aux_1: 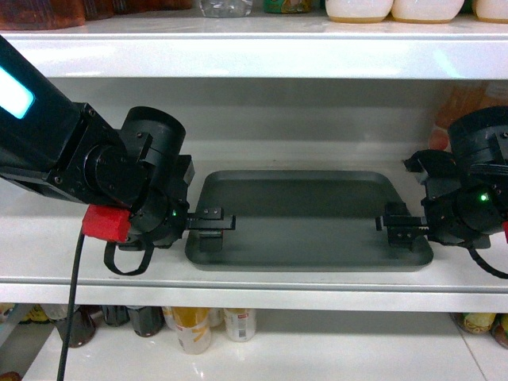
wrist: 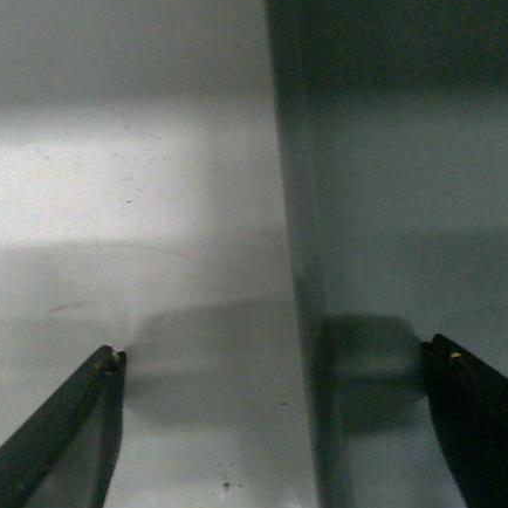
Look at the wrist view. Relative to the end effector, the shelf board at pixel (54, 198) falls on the left.
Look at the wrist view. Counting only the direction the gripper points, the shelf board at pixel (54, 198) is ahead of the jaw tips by 3 centimetres.
